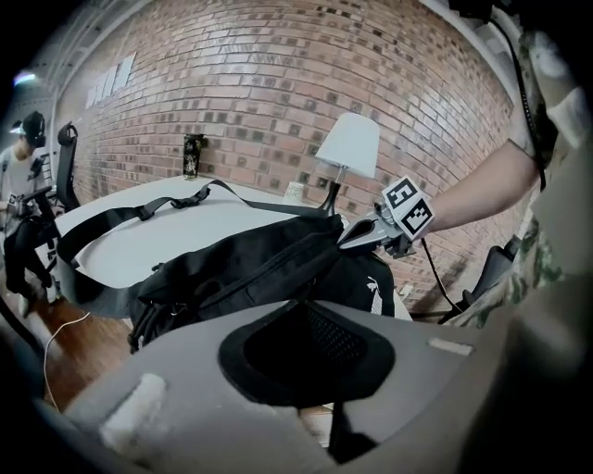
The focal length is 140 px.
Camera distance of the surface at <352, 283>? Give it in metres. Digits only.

0.177

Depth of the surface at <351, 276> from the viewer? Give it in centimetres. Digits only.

18.8

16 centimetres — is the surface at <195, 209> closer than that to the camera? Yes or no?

no

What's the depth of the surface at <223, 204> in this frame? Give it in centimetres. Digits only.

37.0

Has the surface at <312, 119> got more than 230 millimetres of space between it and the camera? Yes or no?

yes

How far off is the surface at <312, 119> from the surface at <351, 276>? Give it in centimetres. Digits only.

59.9

